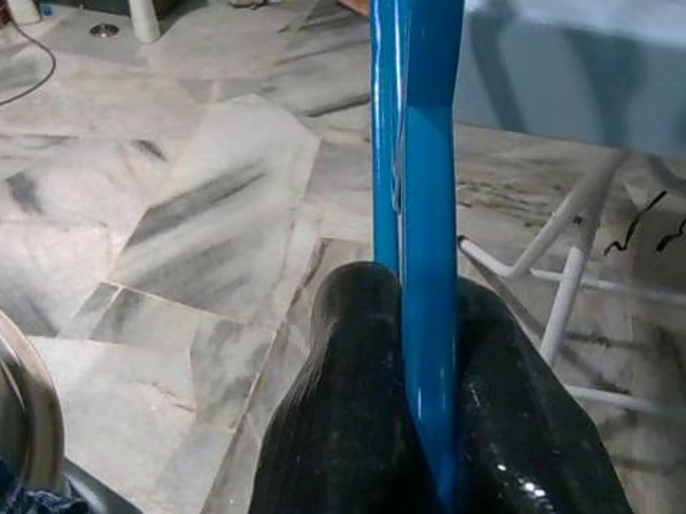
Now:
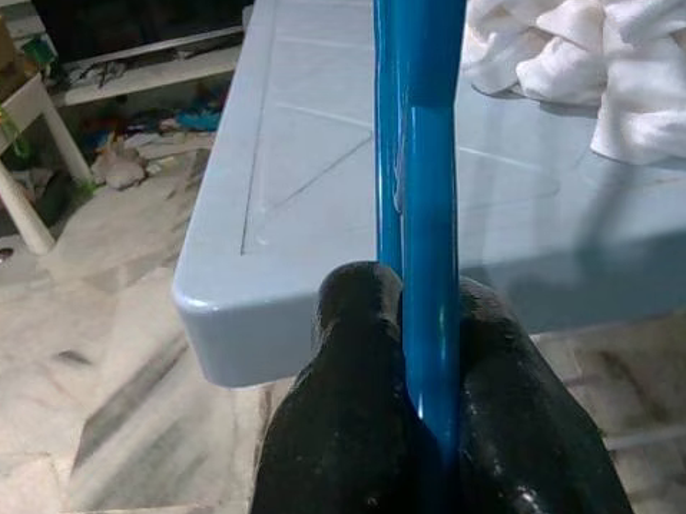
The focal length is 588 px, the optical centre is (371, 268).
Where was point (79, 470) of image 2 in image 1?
[131, 249]
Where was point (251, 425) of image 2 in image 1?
[298, 269]
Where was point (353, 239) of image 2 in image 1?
[641, 9]
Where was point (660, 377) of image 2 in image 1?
out of view
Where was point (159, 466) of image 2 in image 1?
[204, 272]
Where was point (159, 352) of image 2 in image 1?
[232, 172]
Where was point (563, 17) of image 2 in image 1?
out of view
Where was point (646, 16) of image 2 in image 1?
out of view
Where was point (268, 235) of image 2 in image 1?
out of view
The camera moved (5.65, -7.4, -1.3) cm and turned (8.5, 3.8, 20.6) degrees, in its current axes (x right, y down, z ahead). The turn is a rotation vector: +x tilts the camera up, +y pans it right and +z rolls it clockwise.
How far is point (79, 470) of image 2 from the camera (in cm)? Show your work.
Match in image 1: (131, 249)
Lens distortion: small
With the camera's turn undone = (131, 249) rotated by (-8.5, -3.8, -20.6) degrees = (105, 433)
Shift in y = 433 - 470 = -37 px
Pixels from centre = 433 - 268 = 165 px
Depth = (focal length * move down - pixels from centre * move ahead) / shift = (588 * (-7.4) - 165 * (-1.3)) / (-37) = (-4351.2 - (-214.5)) / (-37) = -4136.7 / (-37) = 111.8 cm
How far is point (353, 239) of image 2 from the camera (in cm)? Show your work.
Match in image 1: (641, 9)
Lens distortion: small
With the camera's turn undone = (641, 9) rotated by (-8.5, -3.8, -20.6) degrees = (498, 46)
Shift in y = 46 - 239 = -193 px
Pixels from centre = 46 - 268 = -222 px
Depth = (focal length * move down - pixels from centre * move ahead) / shift = (588 * (-7.4) - (-222) * (-1.3)) / (-193) = (-4351.2 - 288.6) / (-193) = -4639.8 / (-193) = 24.0 cm
